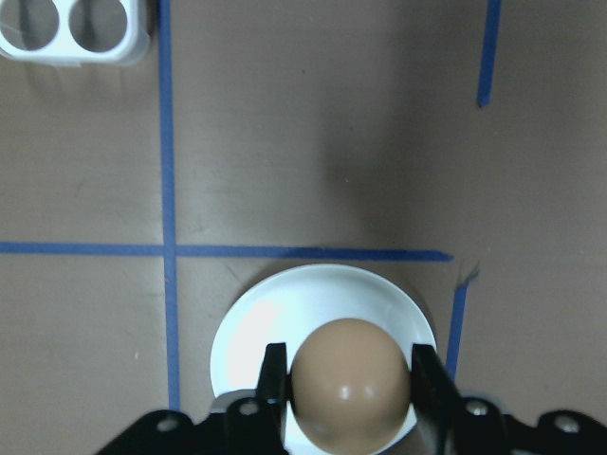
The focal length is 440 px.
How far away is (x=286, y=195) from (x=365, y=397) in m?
0.20

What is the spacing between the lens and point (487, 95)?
0.30m

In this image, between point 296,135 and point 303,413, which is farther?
point 296,135

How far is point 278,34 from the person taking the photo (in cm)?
28.9

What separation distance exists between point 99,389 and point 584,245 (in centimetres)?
39.0

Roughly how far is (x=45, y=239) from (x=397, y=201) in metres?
0.26

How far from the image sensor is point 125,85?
29.6cm

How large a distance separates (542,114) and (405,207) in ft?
0.37

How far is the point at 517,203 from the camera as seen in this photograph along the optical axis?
1.036ft

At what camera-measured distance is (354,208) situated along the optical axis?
316mm

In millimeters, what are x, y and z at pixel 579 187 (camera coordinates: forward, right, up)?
(313, 195, 29)

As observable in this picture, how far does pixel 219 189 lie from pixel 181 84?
0.07m

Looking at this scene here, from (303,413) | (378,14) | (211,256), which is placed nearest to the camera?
(303,413)

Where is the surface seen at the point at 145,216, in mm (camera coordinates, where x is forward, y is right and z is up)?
(317, -117, 8)

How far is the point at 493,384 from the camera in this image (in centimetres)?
35.1

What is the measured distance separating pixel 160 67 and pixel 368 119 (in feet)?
0.47

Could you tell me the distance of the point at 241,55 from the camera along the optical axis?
11.48 inches

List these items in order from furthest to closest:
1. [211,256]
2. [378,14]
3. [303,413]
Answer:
[211,256] → [378,14] → [303,413]

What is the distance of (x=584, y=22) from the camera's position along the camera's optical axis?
0.29m

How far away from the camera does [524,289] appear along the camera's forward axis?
332 mm

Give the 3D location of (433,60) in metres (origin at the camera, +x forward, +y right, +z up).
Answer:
(0.293, 0.084, 0.112)

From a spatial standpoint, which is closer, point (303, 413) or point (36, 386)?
point (303, 413)
